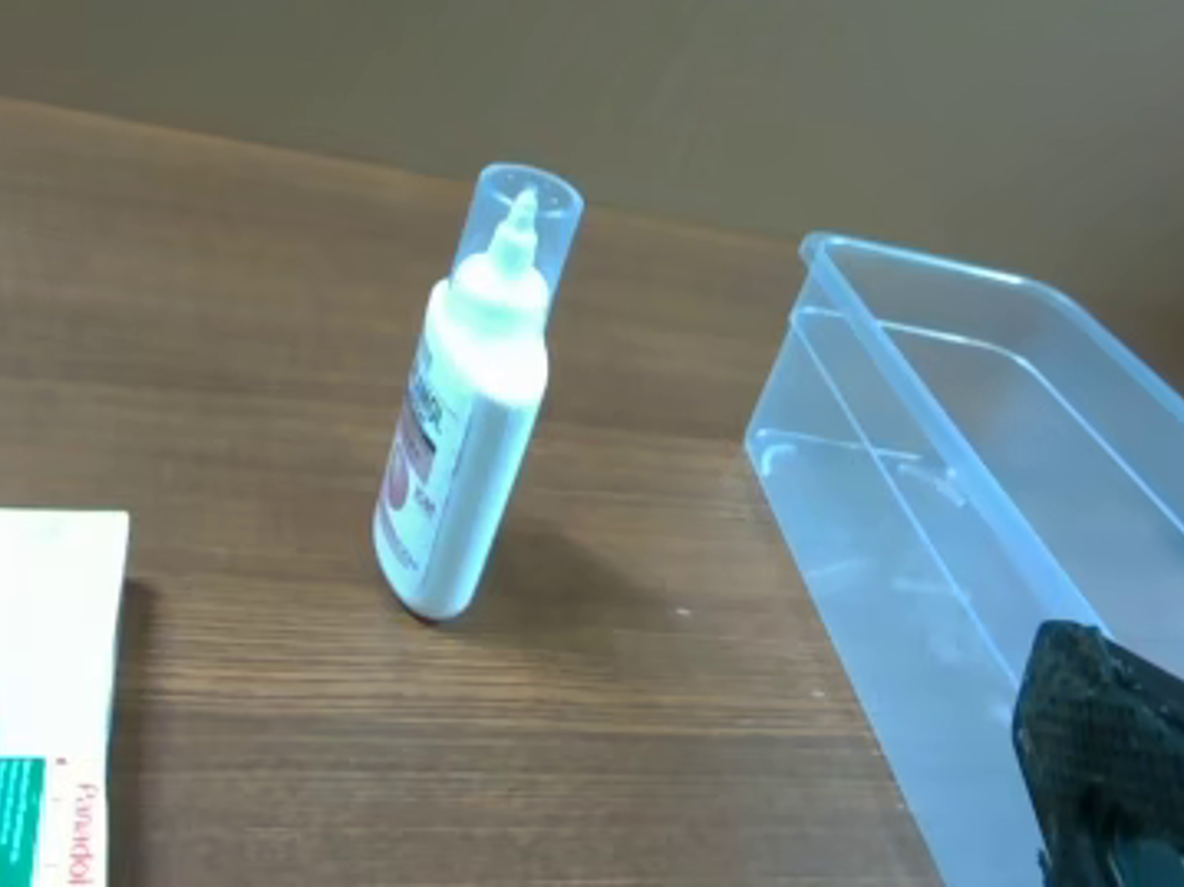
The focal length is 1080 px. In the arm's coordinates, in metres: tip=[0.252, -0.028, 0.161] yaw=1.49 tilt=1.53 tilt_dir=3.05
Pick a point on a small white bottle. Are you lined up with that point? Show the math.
Small white bottle: pixel (476, 390)
Spot straight below the gripper: below the picture
Gap right in the picture ~ 0.014 m
Gap up in the picture ~ 0.174 m
Picture right, in the arm's axes = (cos(yaw), sin(yaw)) = (cos(1.49), sin(1.49)) = (0.081, 0.997)
Picture up, in the arm's axes = (-sin(yaw), cos(yaw)) = (-0.997, 0.081)
Move = gap right * picture right + gap up * picture up = 0.014 * (0.081, 0.997) + 0.174 * (-0.997, 0.081) = (-0.172, 0.028) m
New position = tip + move = (0.252, -0.028) + (-0.172, 0.028) = (0.080, 0.000) m
Distance to move = sqrt((-0.172)**2 + 0.028**2) = 0.174 m
Lined up (within 0.02 m)? 0.174 >= 0.02, so no
